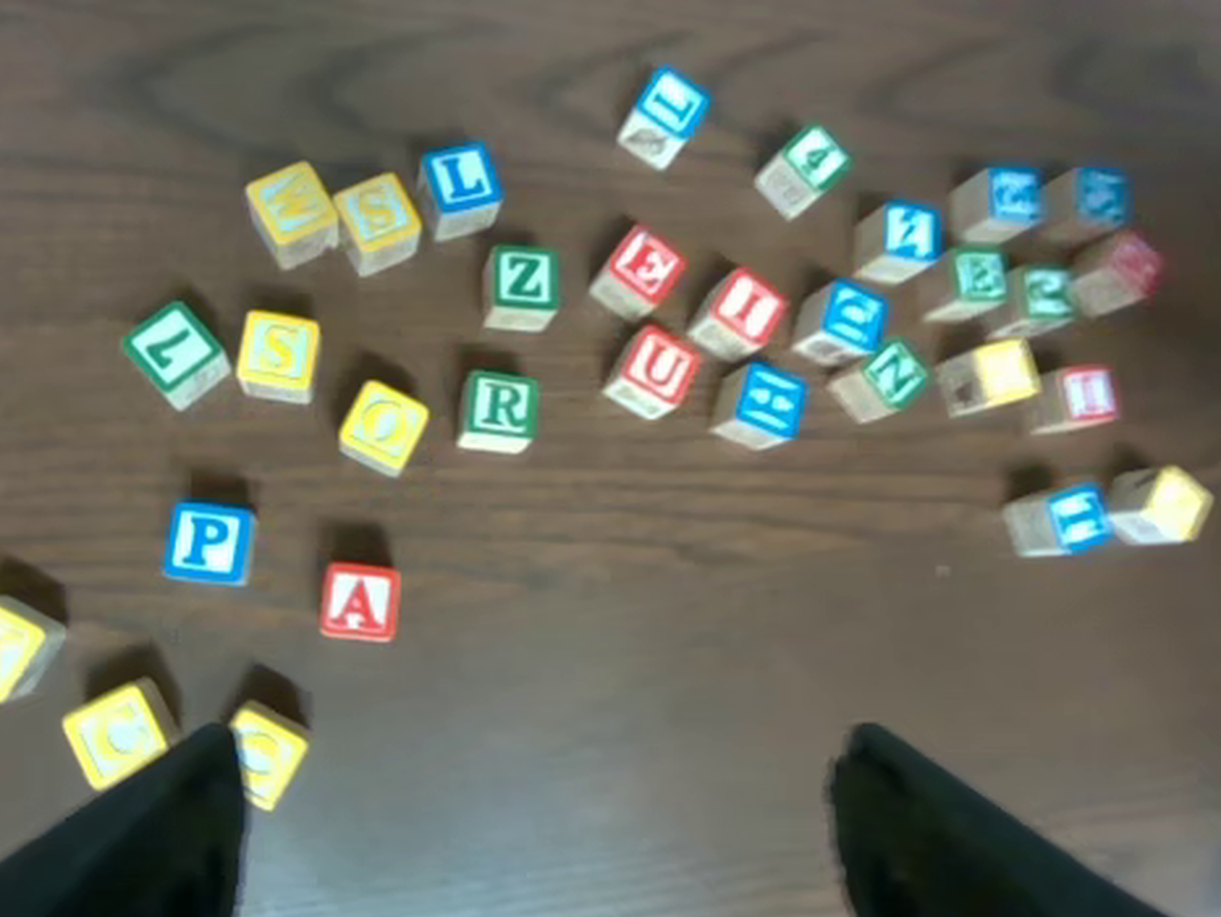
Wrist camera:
(1) How much is the width of the yellow block at <284, 195>?
Solution: About 3.1 cm across.
(2) Give the depth of the yellow block at <284, 195> relative to the camera.
Solution: About 36.8 cm from the camera.
